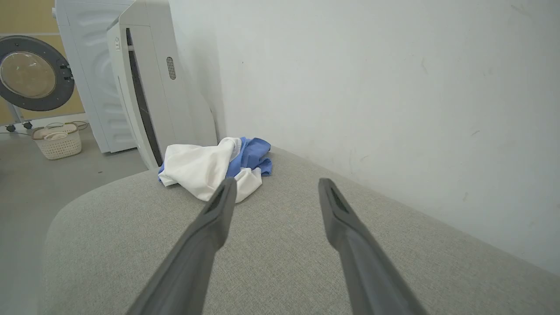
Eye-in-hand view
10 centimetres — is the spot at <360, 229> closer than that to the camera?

yep

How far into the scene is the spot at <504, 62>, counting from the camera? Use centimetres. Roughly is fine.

roughly 32 centimetres

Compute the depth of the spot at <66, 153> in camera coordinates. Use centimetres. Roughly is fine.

roughly 146 centimetres

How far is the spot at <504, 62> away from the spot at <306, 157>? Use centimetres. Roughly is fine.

roughly 52 centimetres

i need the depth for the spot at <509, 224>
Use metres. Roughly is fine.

roughly 0.38 metres

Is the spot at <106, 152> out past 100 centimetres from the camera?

yep

